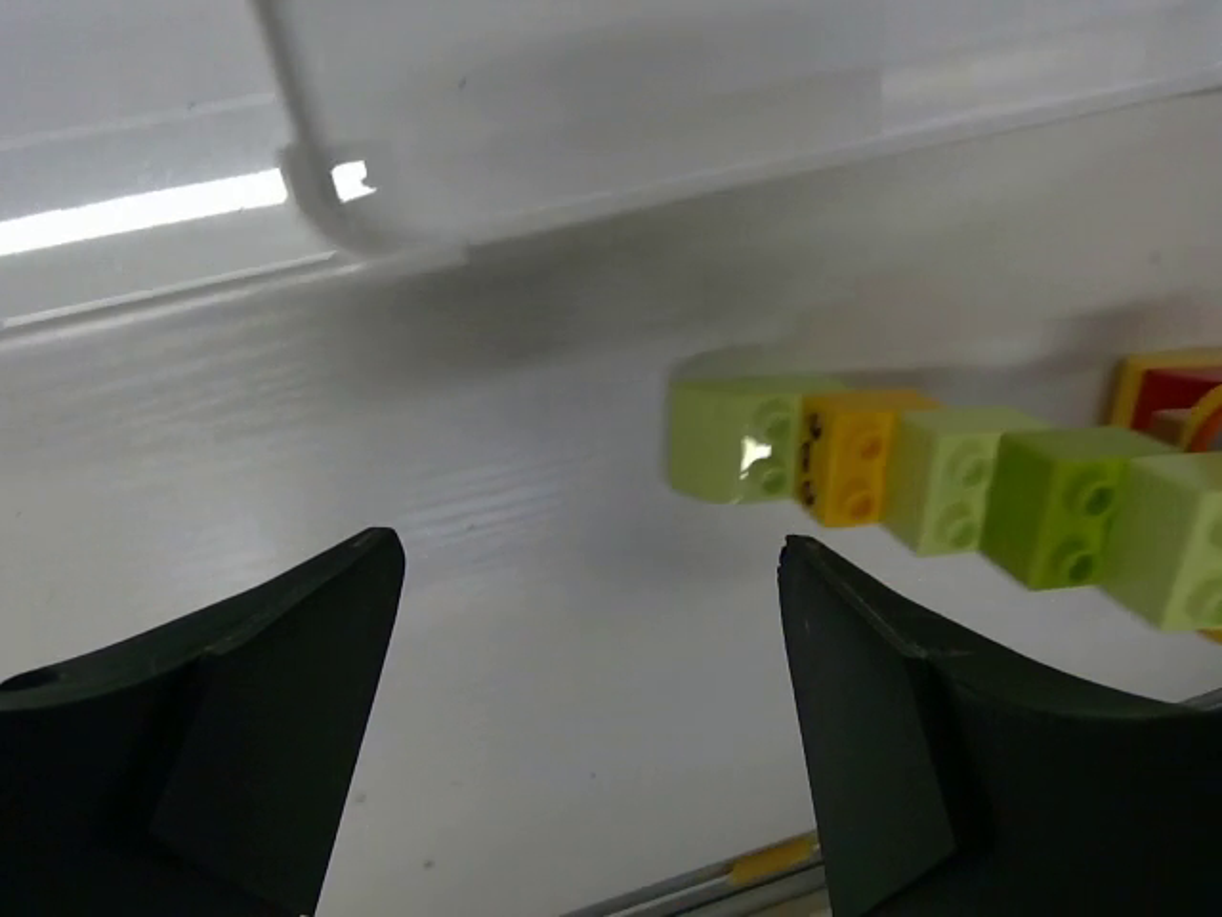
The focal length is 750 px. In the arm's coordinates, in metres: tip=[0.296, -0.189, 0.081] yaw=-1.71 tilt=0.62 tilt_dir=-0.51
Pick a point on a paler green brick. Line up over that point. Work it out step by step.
Paler green brick: pixel (732, 428)
Going straight down, the gripper lands at: (532, 452)
Gap right in the picture ≈ 0.051 m
Gap up in the picture ≈ 0.009 m
Picture right, in the arm's axes = (cos(yaw), sin(yaw)) = (cos(-1.71), sin(-1.71)) = (-0.139, -0.990)
Picture up, in the arm's axes = (-sin(yaw), cos(yaw)) = (0.990, -0.139)
Move = gap right × picture right + gap up × picture up = 0.051 × (-0.139, -0.990) + 0.009 × (0.990, -0.139) = (0.002, -0.052) m
Goal = tip + move = (0.296, -0.189) + (0.002, -0.052) = (0.298, -0.241) m
Distance to move = √(0.002² + (-0.052)²) = 0.052 m
Lined up before moving (within 0.02 m)? 0.052 ≥ 0.02, so no
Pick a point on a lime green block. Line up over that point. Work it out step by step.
Lime green block: pixel (1058, 478)
Going straight down, the gripper lands at: (532, 452)
Gap right in the picture ≈ 0.102 m
Gap up in the picture ≈ 0.010 m, ignoring height (the point only appears below the landing spot because of the viewpoint)
Picture right, in the arm's axes = (cos(yaw), sin(yaw)) = (cos(-1.71), sin(-1.71)) = (-0.139, -0.990)
Picture up, in the arm's axes = (-sin(yaw), cos(yaw)) = (0.990, -0.139)
Move = gap right × picture right + gap up × picture up = 0.102 × (-0.139, -0.990) + 0.010 × (0.990, -0.139) = (-0.004, -0.102) m
Goal = tip + move = (0.296, -0.189) + (-0.004, -0.102) = (0.292, -0.291) m
Distance to move = √((-0.004)² + (-0.102)²) = 0.102 m
Lined up before moving (within 0.02 m)? 0.102 ≥ 0.02, so no
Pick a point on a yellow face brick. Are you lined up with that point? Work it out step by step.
Yellow face brick: pixel (846, 425)
Going straight down, the gripper lands at: (532, 452)
Gap right in the picture ≈ 0.073 m
Gap up in the picture ≈ 0.014 m
Picture right, in the arm's axes = (cos(yaw), sin(yaw)) = (cos(-1.71), sin(-1.71)) = (-0.139, -0.990)
Picture up, in the arm's axes = (-sin(yaw), cos(yaw)) = (0.990, -0.139)
Move = gap right × picture right + gap up × picture up = 0.073 × (-0.139, -0.990) + 0.014 × (0.990, -0.139) = (0.004, -0.074) m
Goal = tip + move = (0.296, -0.189) + (0.004, -0.074) = (0.300, -0.263) m
Distance to move = √(0.004² + (-0.074)²) = 0.074 m
Lined up (within 0.02 m)? 0.074 ≥ 0.02, so no
